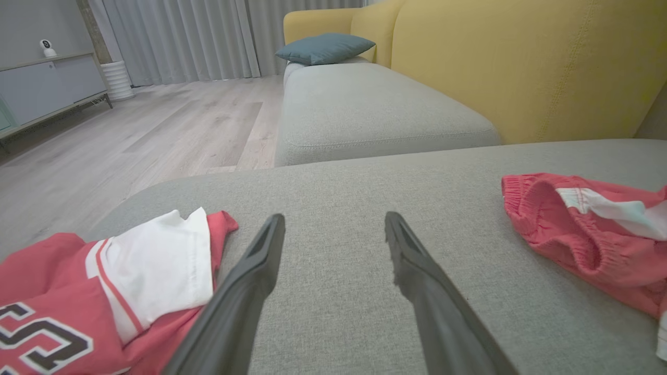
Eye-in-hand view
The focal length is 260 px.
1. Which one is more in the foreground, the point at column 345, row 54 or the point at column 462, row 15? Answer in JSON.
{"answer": "point at column 462, row 15"}
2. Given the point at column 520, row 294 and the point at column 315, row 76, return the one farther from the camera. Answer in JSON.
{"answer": "point at column 315, row 76"}
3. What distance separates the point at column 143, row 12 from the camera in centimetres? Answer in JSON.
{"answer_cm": 285.0}
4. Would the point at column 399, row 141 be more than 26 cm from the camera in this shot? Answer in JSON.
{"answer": true}
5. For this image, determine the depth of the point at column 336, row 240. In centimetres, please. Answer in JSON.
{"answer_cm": 25.2}
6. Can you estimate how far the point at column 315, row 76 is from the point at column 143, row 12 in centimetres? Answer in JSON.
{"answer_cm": 323.2}
